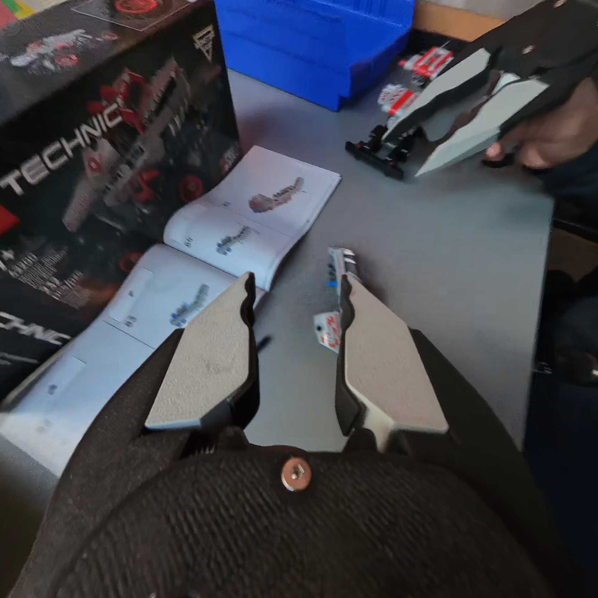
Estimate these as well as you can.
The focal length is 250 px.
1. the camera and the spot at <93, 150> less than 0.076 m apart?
No.
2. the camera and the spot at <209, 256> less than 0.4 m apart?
Yes.
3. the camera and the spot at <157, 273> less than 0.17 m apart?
No.
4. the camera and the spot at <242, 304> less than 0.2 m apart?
Yes.
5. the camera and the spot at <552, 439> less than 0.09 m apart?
No.
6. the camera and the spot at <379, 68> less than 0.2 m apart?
No.
